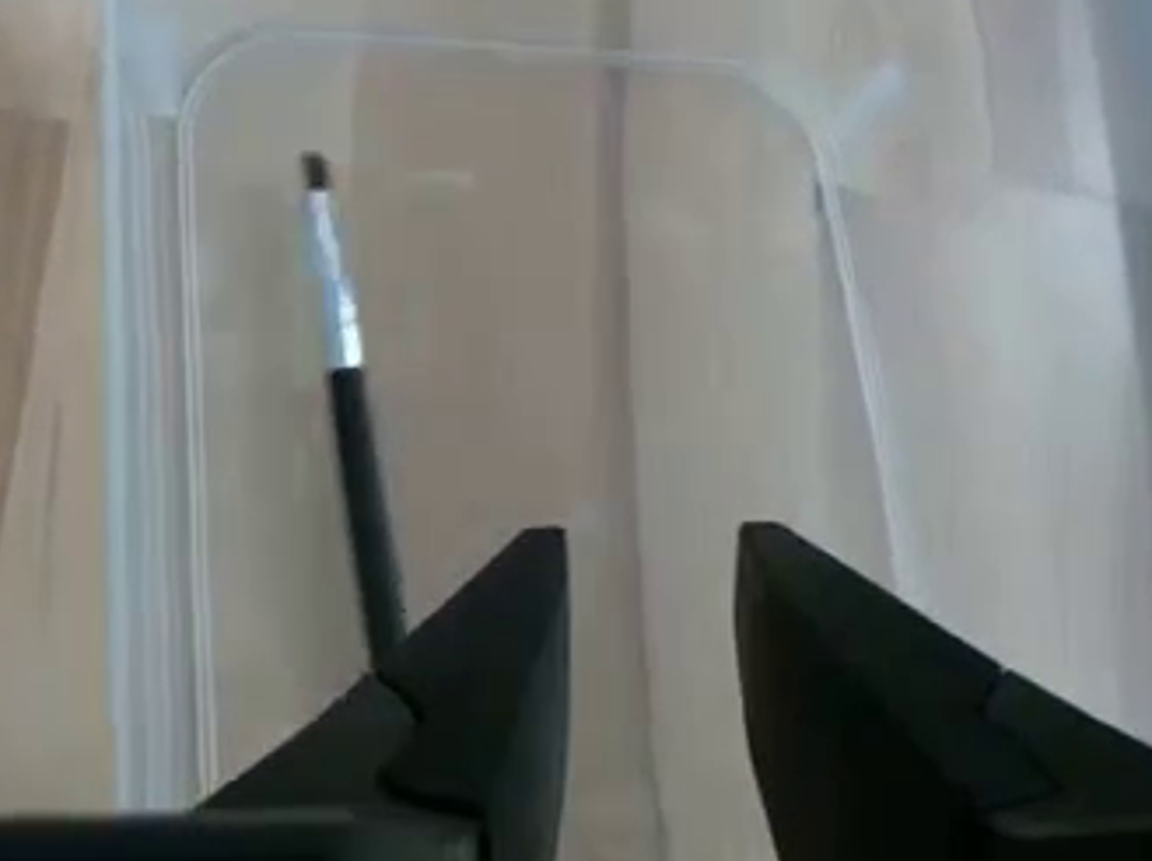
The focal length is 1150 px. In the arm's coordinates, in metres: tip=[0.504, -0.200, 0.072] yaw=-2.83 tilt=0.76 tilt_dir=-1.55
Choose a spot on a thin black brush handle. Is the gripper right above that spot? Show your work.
Thin black brush handle: pixel (344, 383)
Where the gripper would land: (516, 691)
Gap right in the picture ≈ -0.030 m
Gap up in the picture ≈ 0.046 m
Picture right, in the arm's axes = (cos(yaw), sin(yaw)) = (cos(-2.83), sin(-2.83)) = (-0.952, -0.307)
Picture up, in the arm's axes = (-sin(yaw), cos(yaw)) = (0.307, -0.952)
Move = gap right * picture right + gap up * picture up = -0.030 * (-0.952, -0.307) + 0.046 * (0.307, -0.952) = (0.043, -0.035) m
Target = tip + move = (0.504, -0.200) + (0.043, -0.035) = (0.547, -0.235) m
Length of the move = sqrt(0.043^2 + (-0.035)^2) = 0.055 m
Lined up (within 0.02 m)? 0.055 >= 0.02, so no
